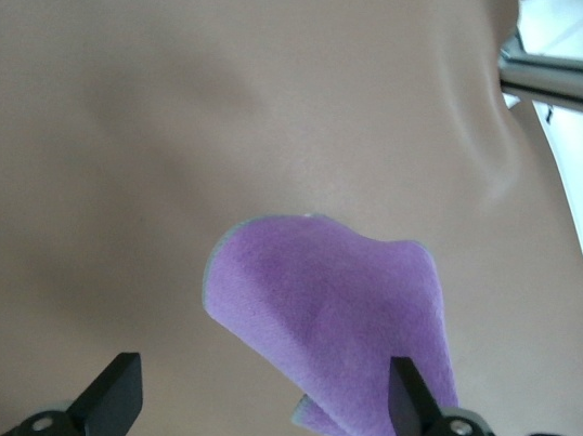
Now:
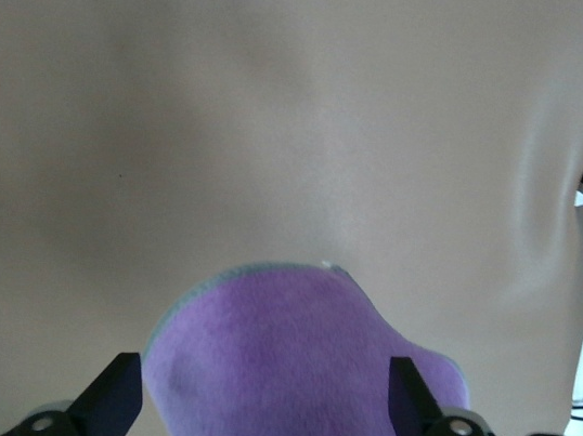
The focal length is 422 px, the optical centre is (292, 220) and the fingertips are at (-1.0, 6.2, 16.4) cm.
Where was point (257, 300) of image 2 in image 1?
[261, 235]
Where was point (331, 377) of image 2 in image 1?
[324, 264]
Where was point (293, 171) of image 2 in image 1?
[271, 165]
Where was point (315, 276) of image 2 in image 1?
[299, 219]
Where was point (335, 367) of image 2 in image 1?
[326, 260]
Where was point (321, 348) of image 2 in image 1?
[313, 253]
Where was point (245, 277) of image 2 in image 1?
[248, 225]
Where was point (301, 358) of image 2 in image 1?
[301, 258]
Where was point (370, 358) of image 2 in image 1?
[351, 253]
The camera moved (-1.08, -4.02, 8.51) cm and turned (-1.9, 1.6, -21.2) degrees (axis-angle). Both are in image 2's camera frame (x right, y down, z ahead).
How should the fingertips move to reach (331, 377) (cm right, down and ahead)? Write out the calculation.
In image 1: (324, 264)
Lens distortion: small
Without the rotation = (324, 264) rotated by (1.9, -1.6, 21.2) degrees = (297, 257)
Shift in y = 257 - 377 = -120 px
Pixels from centre = 257 - 220 = 37 px
Depth = (focal length · move down - pixels from centre · move ahead) / shift = (422 · (-4.02) - 37 · 8.51) / (-120) = (-1696.44 - 314.87) / (-120) = -2011.31 / (-120) = 16.8 cm
Right of the camera = (x - centre x) · depth / focal length = (331 - 292) · 16.8 / 422 = 1.6 cm
Down from the camera = (y - centre y) · depth / focal length = (377 - 220) · 16.8 / 422 = 6.3 cm
From the fingertips = (right, down, depth) - fingertips = (1.6, 6.3, 16.8) - (-1.0, 6.2, 16.4) = (2.6, 0.1, 0.4) cm
Between the fingers? maybe
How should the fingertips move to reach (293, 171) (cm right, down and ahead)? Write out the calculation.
In image 1: (271, 165)
Lens distortion: small
Without the rotation = (271, 165) rotated by (1.9, -1.6, 21.2) degrees = (283, 145)
Shift in y = 145 - 171 = -26 px
Pixels from centre = 145 - 220 = -75 px
Depth = (focal length · move down - pixels from centre · move ahead) / shift = (422 · (-4.02) - (-75) · 8.51) / (-26) = (-1696.44 - (-638.25)) / (-26) = -1058.19 / (-26) = 40.7 cm
Right of the camera = (x - centre x) · depth / focal length = (293 - 292) · 40.7 / 422 = 0.1 cm
Down from the camera = (y - centre y) · depth / focal length = (171 - 220) · 40.7 / 422 = -4.7 cm
From the fingertips = (right, down, depth) - fingertips = (0.1, -4.7, 40.7) - (-1.0, 6.2, 16.4) = (1.1, -10.9, 24.3) cm
Between the fingers? no
